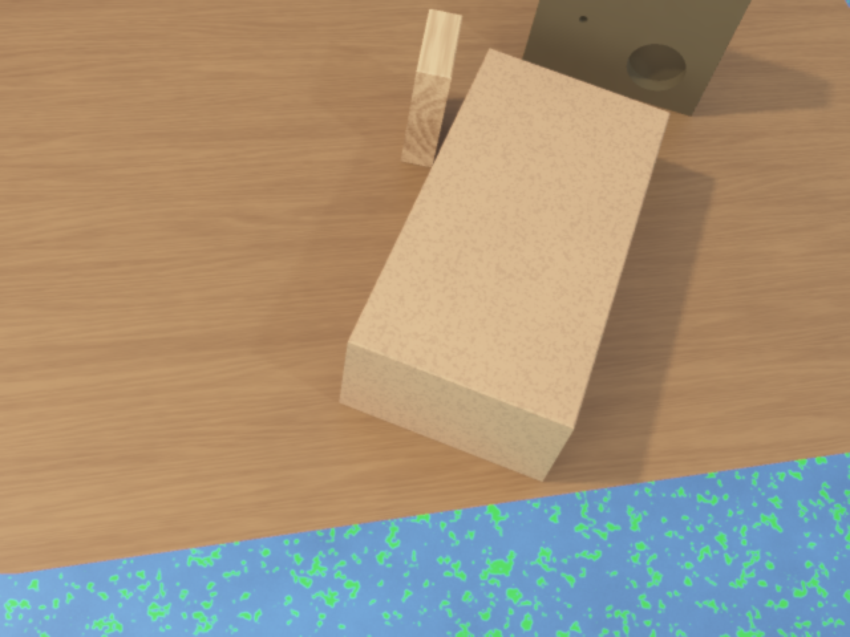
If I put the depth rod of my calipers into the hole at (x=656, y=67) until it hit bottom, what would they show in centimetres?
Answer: Around 1.0 cm
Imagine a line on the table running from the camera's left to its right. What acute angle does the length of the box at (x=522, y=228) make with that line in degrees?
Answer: Around 70 deg
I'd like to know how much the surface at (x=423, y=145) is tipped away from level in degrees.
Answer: Around 90 deg
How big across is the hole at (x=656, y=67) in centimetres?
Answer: Around 3.6 cm
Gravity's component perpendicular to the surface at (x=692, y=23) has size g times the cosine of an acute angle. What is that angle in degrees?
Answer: Around 90 deg
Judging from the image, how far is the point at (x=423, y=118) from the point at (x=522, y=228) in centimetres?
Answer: Around 10.2 cm
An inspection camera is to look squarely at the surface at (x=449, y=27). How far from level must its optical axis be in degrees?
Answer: Around 90 deg
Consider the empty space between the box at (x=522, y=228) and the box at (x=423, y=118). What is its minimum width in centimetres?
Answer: Around 0.9 cm
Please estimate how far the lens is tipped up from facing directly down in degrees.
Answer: Around 33 deg
